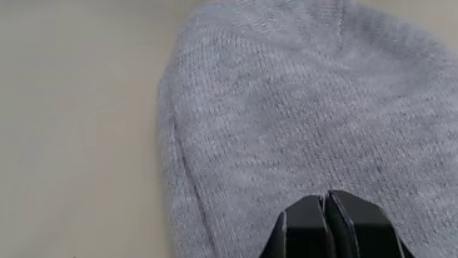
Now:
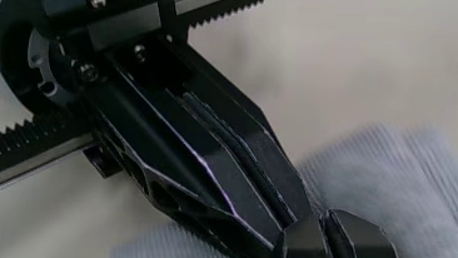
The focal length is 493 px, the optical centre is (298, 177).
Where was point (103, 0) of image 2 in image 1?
moved
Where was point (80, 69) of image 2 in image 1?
moved
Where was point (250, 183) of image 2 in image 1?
moved
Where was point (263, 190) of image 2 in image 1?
moved
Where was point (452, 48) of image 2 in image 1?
out of view
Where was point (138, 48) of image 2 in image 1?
moved
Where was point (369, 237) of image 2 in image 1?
on the gripper
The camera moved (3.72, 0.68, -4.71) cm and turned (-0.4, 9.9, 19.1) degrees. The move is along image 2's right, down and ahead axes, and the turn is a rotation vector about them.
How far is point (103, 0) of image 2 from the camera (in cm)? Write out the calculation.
In image 1: it moved, so can't triangulate
Estimated depth ≈ 11.8 cm
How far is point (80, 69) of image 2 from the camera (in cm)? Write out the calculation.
In image 1: it moved, so can't triangulate
Estimated depth ≈ 12.3 cm
